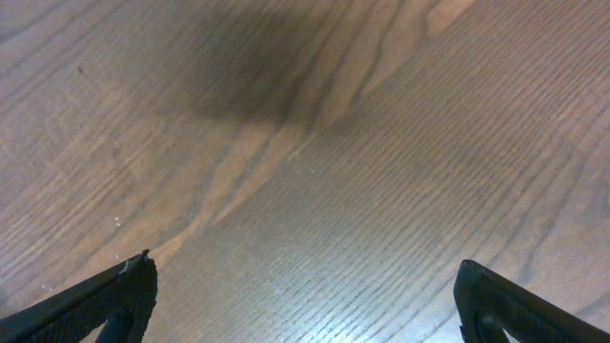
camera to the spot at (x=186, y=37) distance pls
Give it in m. 0.254m
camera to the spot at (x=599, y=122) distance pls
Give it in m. 0.223m
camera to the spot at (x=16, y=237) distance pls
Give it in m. 0.257m
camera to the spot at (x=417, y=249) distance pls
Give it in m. 0.229m
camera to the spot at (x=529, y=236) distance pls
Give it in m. 0.223m
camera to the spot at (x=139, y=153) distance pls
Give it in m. 0.252m
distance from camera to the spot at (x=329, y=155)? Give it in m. 0.238m
